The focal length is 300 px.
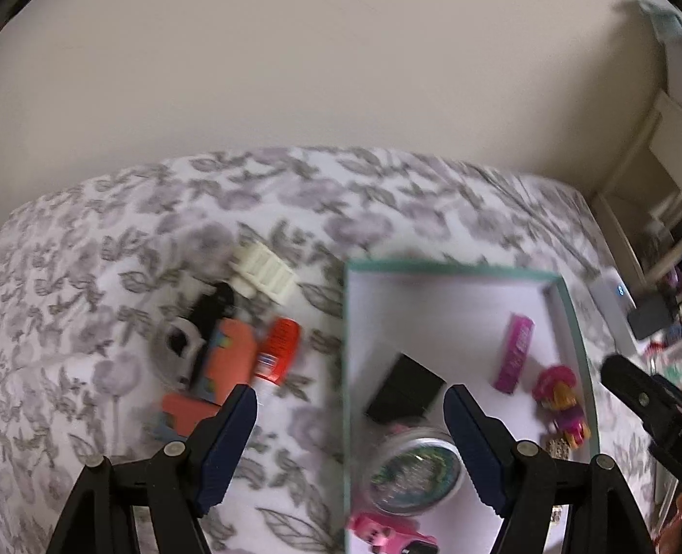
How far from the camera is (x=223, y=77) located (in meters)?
0.315

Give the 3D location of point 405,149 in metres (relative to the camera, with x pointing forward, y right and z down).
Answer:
(0.404, 0.092, -0.188)

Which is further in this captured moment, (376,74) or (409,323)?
(376,74)

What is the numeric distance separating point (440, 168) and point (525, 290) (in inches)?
7.92

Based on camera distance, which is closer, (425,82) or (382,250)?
(382,250)

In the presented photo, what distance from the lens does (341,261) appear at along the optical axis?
0.288m

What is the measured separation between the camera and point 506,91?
0.315m

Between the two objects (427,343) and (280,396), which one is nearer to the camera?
(280,396)

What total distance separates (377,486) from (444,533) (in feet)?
0.296

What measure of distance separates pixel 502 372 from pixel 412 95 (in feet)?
1.156

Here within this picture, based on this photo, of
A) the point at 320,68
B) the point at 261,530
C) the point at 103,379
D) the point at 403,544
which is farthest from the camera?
the point at 320,68

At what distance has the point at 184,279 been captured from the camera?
0.276m

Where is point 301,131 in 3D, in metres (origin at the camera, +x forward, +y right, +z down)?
(0.390, -0.056, -0.209)

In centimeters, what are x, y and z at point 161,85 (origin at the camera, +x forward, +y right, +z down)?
(30.6, -25.5, -28.4)

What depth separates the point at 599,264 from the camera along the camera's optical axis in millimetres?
312

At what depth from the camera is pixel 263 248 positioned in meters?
0.235

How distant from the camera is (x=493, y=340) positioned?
0.245m

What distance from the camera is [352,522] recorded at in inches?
5.56

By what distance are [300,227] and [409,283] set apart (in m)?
0.126

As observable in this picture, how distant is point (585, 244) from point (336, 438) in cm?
42.4

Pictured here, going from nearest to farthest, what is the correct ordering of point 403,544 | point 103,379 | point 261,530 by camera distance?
1. point 403,544
2. point 261,530
3. point 103,379

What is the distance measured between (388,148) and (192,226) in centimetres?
28.5

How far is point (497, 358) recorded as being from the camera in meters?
0.236
